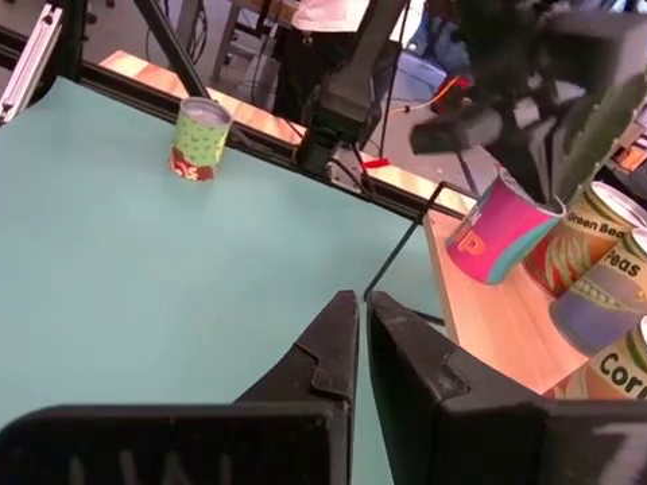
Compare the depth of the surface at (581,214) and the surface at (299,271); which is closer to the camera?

surface at (581,214)

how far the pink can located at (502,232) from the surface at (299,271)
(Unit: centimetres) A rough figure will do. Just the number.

24

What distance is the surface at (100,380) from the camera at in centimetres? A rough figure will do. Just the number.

34

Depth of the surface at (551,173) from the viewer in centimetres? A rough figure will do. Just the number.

33

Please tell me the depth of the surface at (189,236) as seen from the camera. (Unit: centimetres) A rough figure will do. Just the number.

49

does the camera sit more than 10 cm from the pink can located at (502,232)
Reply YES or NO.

YES

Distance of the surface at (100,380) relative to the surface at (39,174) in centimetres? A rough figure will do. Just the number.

26

